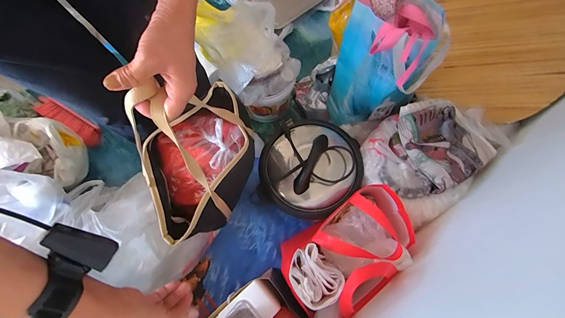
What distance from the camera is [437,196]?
652 millimetres

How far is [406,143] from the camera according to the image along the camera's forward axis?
655mm

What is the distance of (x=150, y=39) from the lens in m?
0.286

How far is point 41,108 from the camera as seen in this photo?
3.244 ft

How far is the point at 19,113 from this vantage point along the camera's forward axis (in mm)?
932

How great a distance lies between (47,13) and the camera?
0.427m

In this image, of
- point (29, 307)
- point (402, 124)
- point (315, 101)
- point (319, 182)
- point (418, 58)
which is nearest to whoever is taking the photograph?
point (29, 307)

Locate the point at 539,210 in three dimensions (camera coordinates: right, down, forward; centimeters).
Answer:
(119.8, 24.2, 128.8)

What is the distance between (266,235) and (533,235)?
1.310m

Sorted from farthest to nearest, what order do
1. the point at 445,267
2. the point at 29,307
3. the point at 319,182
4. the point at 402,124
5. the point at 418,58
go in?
1. the point at 445,267
2. the point at 319,182
3. the point at 402,124
4. the point at 418,58
5. the point at 29,307

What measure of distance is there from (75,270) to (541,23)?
1.093 metres

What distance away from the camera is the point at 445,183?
614 mm

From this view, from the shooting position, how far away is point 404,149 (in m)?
0.682

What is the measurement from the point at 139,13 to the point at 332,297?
589 millimetres

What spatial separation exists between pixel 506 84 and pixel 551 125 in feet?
2.272

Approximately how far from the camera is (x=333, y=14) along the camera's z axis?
0.906 metres

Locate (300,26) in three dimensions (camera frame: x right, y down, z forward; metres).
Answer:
(0.073, -0.548, 1.144)

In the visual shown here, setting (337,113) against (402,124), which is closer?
(402,124)

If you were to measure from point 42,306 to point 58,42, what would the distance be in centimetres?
39.1

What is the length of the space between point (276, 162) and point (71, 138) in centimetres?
63.1

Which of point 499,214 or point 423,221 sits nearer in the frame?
point 423,221

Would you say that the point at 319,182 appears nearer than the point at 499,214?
Yes

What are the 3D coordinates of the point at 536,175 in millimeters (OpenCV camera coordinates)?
(1202, 80, 1308)
